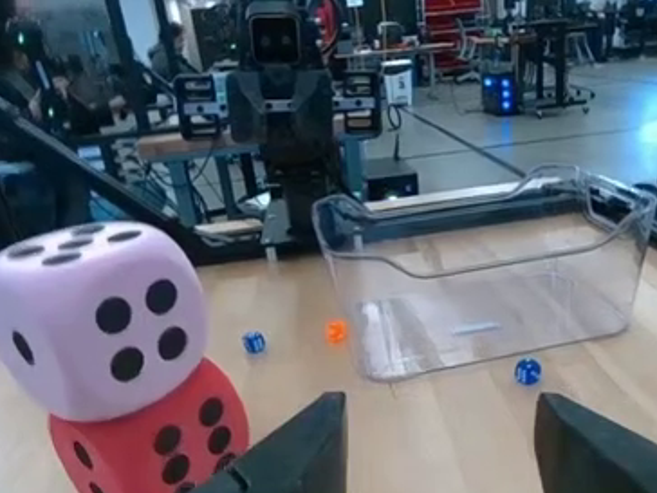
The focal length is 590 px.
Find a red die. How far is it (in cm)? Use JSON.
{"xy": [138, 457], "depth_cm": 29.6}
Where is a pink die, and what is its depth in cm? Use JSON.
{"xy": [91, 291], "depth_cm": 26.2}
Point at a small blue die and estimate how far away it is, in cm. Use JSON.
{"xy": [527, 372], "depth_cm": 42.8}
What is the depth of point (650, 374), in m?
0.424
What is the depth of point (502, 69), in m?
5.318
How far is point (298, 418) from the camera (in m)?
0.093
